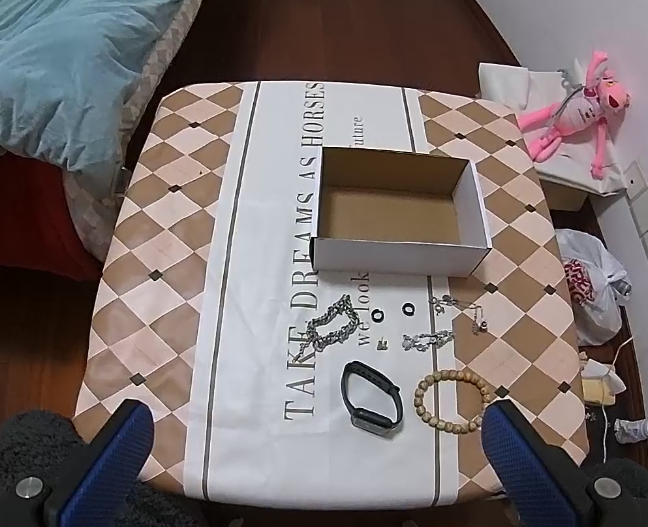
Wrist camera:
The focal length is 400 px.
Distance between point 284,73 and point 307,476 please
(a) 11204 mm
(b) 5418 mm
(c) 2620 mm
(d) 1267 mm
-> d
camera to point 284,73 distance pls
(a) 2655 mm
(b) 1267 mm
(c) 875 mm
(d) 1834 mm
-> b
At what distance from the camera does point 241,169 appear?
(a) 853 mm
(b) 498 mm
-> b
How much is the distance from point 325,265 to point 188,258?
(a) 326 mm
(b) 156 mm
-> b
